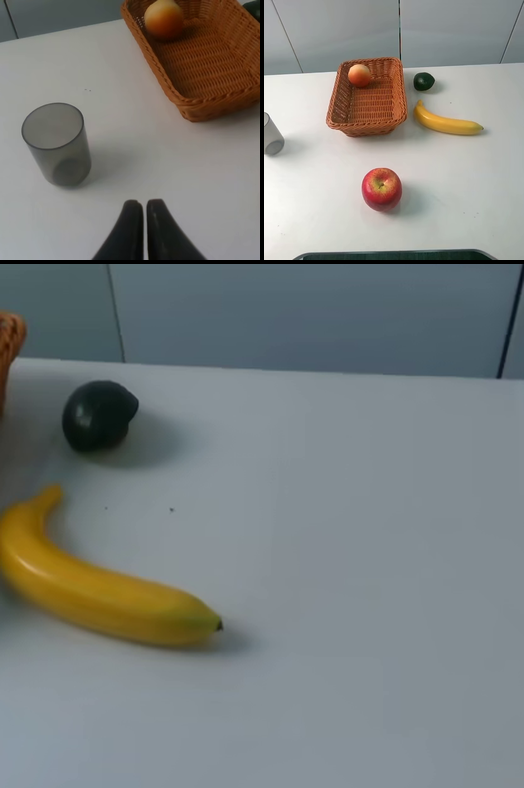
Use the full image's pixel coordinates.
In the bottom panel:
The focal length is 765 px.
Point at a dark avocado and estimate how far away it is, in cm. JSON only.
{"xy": [98, 415], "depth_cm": 57.5}
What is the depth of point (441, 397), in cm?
62.1
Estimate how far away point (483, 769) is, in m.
0.405
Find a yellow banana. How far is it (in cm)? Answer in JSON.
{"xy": [93, 583], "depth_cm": 45.4}
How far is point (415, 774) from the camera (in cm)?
40.4
